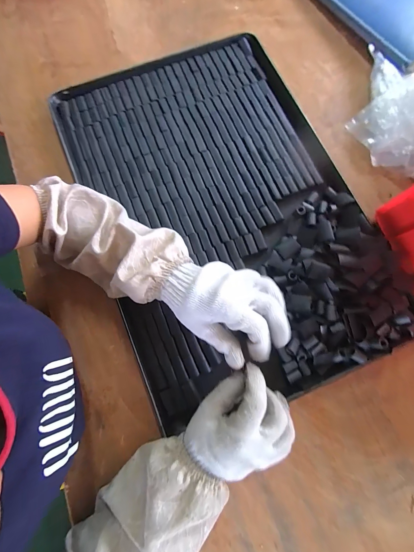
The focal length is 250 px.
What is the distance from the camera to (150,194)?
38.7 cm

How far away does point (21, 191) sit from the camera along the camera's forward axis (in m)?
0.28

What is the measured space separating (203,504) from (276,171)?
1.458 feet

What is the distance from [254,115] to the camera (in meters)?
0.43

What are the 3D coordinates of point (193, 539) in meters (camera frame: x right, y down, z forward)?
(-0.015, 0.271, 0.264)

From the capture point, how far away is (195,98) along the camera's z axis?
0.42m

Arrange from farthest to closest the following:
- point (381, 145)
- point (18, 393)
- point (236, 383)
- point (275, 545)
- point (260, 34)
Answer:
point (260, 34) → point (381, 145) → point (275, 545) → point (236, 383) → point (18, 393)

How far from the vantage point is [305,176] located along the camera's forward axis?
1.346 feet

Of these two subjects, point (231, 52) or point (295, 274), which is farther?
point (231, 52)

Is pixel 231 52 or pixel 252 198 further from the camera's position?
pixel 231 52

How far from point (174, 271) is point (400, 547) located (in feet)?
1.46

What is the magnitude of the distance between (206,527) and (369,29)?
0.81 metres

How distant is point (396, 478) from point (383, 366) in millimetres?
140

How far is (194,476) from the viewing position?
25.9cm

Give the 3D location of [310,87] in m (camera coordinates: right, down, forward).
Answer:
(0.197, -0.362, 0.470)

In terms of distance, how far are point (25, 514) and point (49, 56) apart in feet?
2.27

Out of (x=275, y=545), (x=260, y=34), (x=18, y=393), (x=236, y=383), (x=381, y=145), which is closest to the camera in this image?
(x=18, y=393)

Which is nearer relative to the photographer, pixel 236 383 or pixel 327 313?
pixel 236 383

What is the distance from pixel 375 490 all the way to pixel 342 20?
78.6cm

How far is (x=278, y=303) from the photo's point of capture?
277mm

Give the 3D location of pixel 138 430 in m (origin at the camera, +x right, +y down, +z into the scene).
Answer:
(-0.092, 0.205, 0.334)

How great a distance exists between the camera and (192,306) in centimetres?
26.2

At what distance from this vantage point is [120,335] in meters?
0.35
